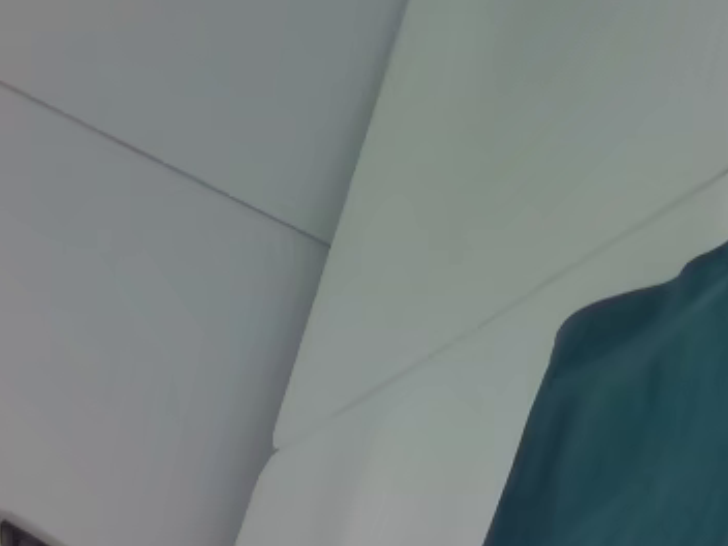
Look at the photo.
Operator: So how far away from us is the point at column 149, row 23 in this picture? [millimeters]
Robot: It's 1119 mm away.
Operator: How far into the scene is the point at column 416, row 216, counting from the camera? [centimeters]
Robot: Roughly 94.7 cm from the viewpoint.
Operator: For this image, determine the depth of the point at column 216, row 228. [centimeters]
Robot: About 110.3 cm.
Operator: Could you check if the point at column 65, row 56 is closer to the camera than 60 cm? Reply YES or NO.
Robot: NO.
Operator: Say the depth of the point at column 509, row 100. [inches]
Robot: About 34.2 in.
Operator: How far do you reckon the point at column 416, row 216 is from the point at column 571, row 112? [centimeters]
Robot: Roughly 21.7 cm.
